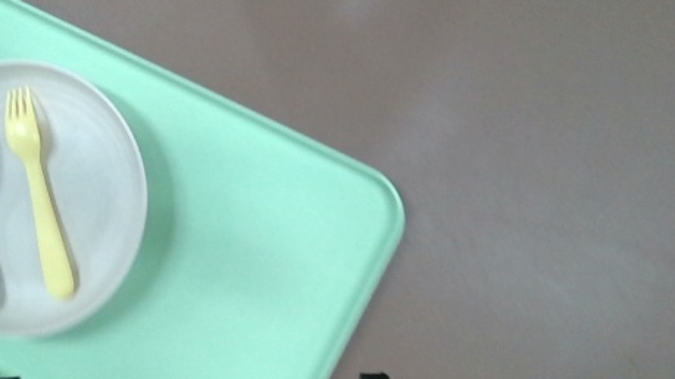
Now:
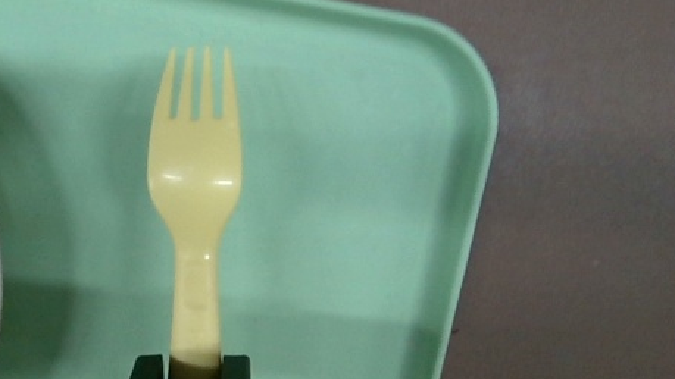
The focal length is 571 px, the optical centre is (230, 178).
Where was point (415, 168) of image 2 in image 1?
[359, 243]
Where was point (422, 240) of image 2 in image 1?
[353, 280]
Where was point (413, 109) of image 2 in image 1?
[365, 214]
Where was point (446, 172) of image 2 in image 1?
[374, 250]
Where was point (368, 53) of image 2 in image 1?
[350, 181]
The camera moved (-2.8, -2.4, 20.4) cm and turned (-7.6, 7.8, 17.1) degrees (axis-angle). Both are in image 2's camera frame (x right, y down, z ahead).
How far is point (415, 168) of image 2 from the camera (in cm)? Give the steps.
Same point in image 1: (359, 243)
Lens distortion: small
Corrected for the turn = (359, 243) rotated by (7.6, -7.8, -17.1) degrees = (282, 139)
Shift in x = 282 - 415 = -133 px
Pixels from centre = 282 - 230 = 52 px
Depth = (focal length * move right - pixels from centre * move ahead) / shift = (571 * (-2.8) - 52 * 20.4) / (-133) = (-1598.8 - 1060.8) / (-133) = -2659.6 / (-133) = 20.0 cm
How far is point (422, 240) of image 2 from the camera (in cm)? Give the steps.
Same point in image 1: (353, 280)
Lens distortion: small
Corrected for the turn = (353, 280) rotated by (7.6, -7.8, -17.1) degrees = (286, 175)
Shift in x = 286 - 422 = -136 px
Pixels from centre = 286 - 230 = 56 px
Depth = (focal length * move right - pixels from centre * move ahead) / shift = (571 * (-2.8) - 56 * 20.4) / (-136) = (-1598.8 - 1142.4) / (-136) = -2741.2 / (-136) = 20.2 cm
